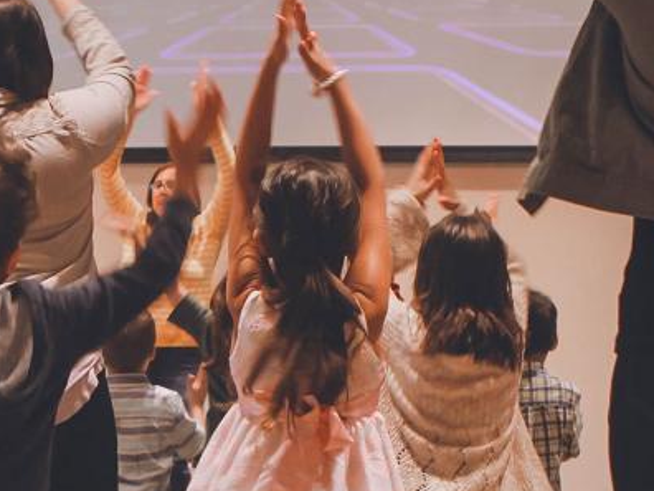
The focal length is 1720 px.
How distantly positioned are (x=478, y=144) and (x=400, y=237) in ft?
10.2

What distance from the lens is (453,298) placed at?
347 cm

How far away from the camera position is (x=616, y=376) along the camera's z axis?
156cm

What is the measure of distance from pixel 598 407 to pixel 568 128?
576 centimetres

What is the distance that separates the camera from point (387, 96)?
7174mm

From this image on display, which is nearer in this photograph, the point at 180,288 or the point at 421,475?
the point at 421,475

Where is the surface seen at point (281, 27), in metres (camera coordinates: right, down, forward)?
(-0.07, -0.33, 2.60)

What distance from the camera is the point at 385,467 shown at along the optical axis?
290 centimetres

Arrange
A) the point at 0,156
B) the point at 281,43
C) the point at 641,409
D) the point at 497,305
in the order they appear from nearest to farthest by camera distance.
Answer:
1. the point at 641,409
2. the point at 0,156
3. the point at 281,43
4. the point at 497,305

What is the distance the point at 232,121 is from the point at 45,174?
188 inches

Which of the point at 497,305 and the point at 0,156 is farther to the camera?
the point at 497,305

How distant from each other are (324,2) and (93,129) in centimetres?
471

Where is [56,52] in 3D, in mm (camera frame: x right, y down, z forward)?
(-1213, -868, 7711)

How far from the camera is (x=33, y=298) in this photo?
2216 mm

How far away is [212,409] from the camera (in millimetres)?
4784

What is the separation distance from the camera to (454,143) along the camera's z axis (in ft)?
23.4

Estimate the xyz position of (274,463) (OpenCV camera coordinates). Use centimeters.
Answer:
(-9, 36, 284)

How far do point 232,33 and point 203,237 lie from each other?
184cm

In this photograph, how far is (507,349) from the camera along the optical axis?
3.50m

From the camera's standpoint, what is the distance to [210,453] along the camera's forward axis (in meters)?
2.94

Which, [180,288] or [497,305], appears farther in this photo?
[180,288]

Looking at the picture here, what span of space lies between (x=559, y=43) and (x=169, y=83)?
164cm

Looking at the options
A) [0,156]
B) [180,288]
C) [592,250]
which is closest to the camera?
[0,156]
